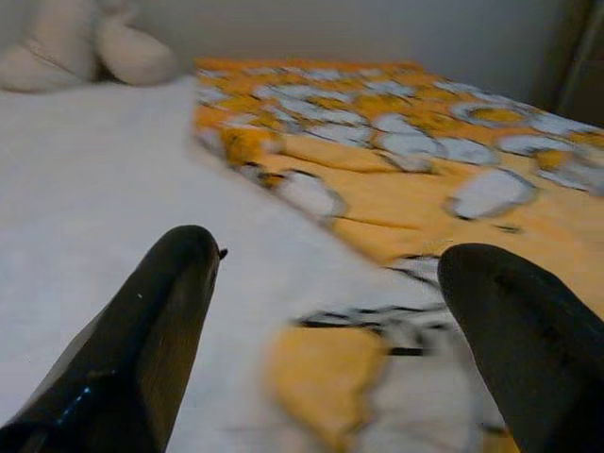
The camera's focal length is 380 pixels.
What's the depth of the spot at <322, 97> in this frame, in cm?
About 98cm.

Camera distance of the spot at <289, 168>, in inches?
It's about 21in away.

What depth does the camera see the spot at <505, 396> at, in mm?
It's 79mm away.

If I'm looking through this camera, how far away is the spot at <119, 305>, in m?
0.07m, roughly.

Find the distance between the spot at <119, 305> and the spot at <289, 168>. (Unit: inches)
About 19in, straight-line.

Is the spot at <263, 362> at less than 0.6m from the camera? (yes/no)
Yes.

